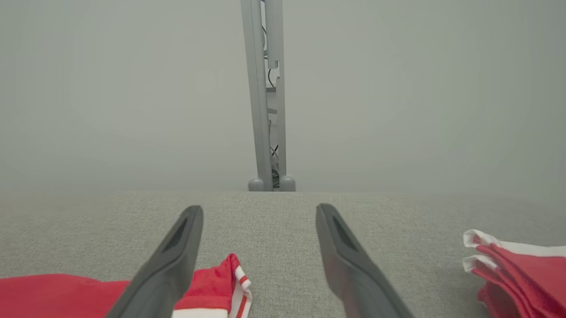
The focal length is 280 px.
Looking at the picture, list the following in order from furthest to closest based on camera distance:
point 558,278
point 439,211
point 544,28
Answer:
point 544,28, point 439,211, point 558,278

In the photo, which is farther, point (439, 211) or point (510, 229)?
point (439, 211)

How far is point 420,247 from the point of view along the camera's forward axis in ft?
0.89

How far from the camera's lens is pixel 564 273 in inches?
7.23

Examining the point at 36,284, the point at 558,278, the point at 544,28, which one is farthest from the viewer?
the point at 544,28

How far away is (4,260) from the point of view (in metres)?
0.25

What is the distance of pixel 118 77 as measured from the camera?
1.978 feet

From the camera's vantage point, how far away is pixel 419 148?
638 mm

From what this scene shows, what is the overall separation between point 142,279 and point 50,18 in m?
0.74

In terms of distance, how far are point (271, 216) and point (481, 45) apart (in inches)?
20.36

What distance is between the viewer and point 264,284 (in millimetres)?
224

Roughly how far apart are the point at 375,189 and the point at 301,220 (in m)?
0.41

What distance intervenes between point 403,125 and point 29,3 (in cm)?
81.7

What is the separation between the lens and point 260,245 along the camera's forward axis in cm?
27.2

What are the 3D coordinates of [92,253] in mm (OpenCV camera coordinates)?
(-193, 95, 258)

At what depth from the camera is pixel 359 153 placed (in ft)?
2.13

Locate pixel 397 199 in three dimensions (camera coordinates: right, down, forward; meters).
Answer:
(0.143, 0.051, 0.364)

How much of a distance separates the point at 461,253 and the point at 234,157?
49.8cm

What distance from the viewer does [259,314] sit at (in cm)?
19.8

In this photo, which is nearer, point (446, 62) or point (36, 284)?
point (36, 284)

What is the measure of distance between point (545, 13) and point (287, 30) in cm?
44.6

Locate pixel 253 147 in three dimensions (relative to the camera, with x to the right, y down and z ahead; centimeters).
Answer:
(-6.9, -2.7, 65.7)

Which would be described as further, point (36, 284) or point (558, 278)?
point (36, 284)
